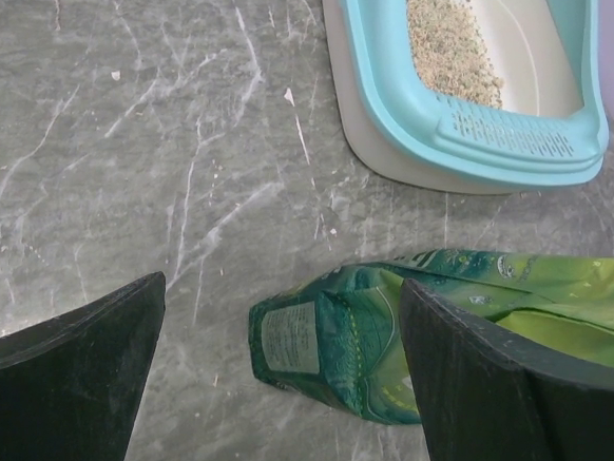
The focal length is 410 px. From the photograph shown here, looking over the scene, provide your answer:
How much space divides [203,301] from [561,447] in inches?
12.41

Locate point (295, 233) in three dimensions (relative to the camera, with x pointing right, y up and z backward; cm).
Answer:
(-1.1, -0.3, -40.3)

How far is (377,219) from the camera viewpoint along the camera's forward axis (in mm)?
446

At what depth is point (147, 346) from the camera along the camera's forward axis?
0.426 feet

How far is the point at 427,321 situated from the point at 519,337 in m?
0.026

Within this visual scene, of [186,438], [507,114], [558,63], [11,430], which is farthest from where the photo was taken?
[558,63]

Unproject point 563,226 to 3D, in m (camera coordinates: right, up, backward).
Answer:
(0.348, 0.006, -0.563)

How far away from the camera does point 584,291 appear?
0.745 feet

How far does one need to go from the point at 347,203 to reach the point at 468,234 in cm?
16.0

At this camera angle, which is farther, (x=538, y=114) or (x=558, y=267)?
(x=538, y=114)

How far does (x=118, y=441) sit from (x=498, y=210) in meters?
0.514

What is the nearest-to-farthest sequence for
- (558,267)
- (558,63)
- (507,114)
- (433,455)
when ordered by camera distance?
(433,455) → (558,267) → (507,114) → (558,63)

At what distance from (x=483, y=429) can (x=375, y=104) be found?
1.079 feet

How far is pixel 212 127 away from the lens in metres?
0.408

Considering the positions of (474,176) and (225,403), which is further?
(474,176)

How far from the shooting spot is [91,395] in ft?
0.312

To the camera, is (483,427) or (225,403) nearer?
(483,427)

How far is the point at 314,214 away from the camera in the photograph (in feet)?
1.375

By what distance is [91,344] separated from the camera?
0.311 ft

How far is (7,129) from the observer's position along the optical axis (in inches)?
13.17

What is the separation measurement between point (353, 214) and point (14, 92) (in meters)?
0.331

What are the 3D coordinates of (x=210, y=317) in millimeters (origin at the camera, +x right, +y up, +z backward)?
(-81, -73, -346)

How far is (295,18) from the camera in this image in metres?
0.504
